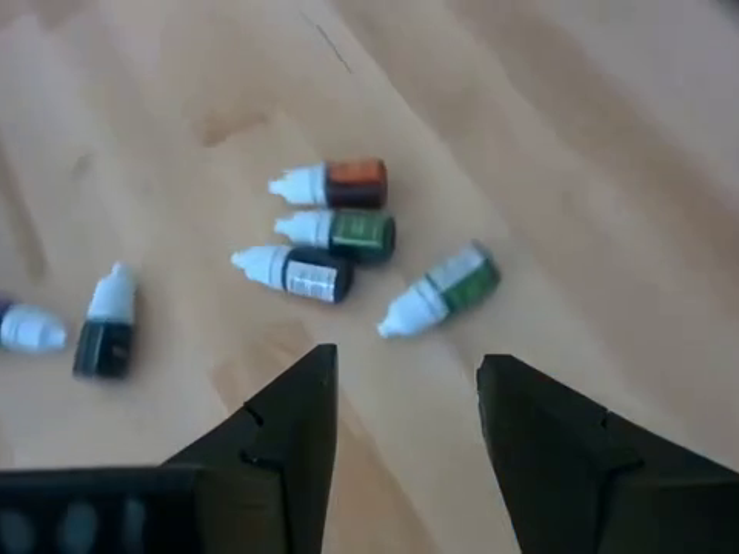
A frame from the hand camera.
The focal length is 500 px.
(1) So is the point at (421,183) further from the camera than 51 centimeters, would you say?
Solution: no
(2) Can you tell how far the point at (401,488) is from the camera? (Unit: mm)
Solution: approx. 179 millimeters
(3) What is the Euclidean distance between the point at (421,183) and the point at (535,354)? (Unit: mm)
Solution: approx. 83 millimeters
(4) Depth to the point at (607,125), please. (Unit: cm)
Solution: approx. 20.8 centimeters
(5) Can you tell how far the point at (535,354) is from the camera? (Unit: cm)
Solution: approx. 18.6 centimeters
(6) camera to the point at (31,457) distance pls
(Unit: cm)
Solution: approx. 20.0 centimeters
